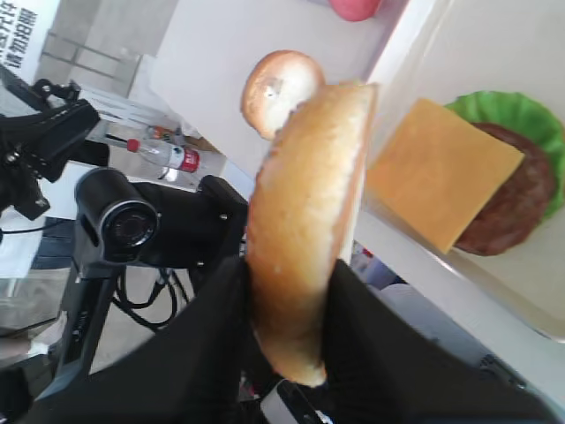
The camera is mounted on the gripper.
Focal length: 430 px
[request] How much depth separates the cheese slice at (441, 172) from the spot at (169, 90)? Use a full sentence.
[reply] The difference in camera distance, the spot at (169, 90) minus the cheese slice at (441, 172), is 40.4cm.
[request] How much depth separates the spot at (292, 313) from the spot at (294, 87)? Use a full sentence.
[reply] The difference in camera distance, the spot at (294, 87) minus the spot at (292, 313), is 32.8cm.
[request] How much depth separates the spot at (522, 30) from the spot at (387, 34)? Use a full sentence.
[reply] The difference in camera distance, the spot at (387, 34) minus the spot at (522, 30), is 7.4cm.
[request] Give me the range from the camera to the spot at (383, 182). Use a full sentence.
[reply] The z-distance from the camera to the spot at (383, 182) is 34.6cm.
[request] What's the distance from my viewpoint to the spot at (319, 363)? Use a full sentence.
[reply] In this image, the depth of the spot at (319, 363) is roughly 11.7cm.
[request] Estimate, in the real 3D scene, the distance from the spot at (522, 30) to the cheese slice at (441, 172). Use a full sentence.
[reply] The actual distance between the spot at (522, 30) and the cheese slice at (441, 172) is close to 13.9cm.
